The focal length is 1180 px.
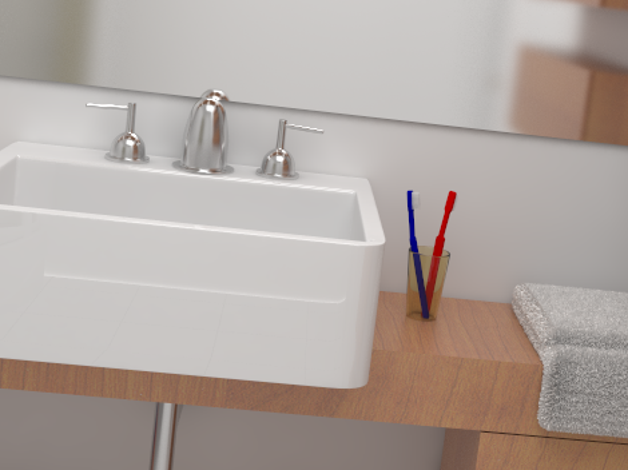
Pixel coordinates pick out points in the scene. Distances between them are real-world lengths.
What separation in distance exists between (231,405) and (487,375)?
42 centimetres

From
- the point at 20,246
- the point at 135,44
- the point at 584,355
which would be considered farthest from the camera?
the point at 135,44

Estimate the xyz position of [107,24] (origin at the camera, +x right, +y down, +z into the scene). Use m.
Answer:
(-0.38, -0.38, 2.17)

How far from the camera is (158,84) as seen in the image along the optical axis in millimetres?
2194

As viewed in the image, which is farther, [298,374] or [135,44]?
[135,44]

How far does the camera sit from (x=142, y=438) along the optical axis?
7.75ft

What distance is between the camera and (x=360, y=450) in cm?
237

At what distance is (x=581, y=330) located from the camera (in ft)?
6.48

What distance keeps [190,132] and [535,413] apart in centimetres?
77

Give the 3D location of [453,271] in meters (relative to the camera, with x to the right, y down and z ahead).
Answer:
(0.27, 0.07, 2.29)

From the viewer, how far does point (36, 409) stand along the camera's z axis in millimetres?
2347

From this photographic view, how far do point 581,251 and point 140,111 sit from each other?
0.88 m

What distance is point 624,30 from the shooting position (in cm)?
217

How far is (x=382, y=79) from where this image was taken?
2.19m

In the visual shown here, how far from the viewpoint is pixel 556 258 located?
2.28 metres

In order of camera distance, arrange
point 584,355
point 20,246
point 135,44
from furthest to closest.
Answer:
point 135,44 → point 584,355 → point 20,246

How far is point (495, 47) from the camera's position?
2180 millimetres

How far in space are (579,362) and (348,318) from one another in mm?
436

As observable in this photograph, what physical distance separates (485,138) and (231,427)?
75cm

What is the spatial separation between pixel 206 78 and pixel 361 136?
0.31 m

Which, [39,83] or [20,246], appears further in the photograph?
[39,83]

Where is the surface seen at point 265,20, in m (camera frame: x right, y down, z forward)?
(-0.09, -0.39, 2.17)

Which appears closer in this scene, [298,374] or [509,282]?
[298,374]
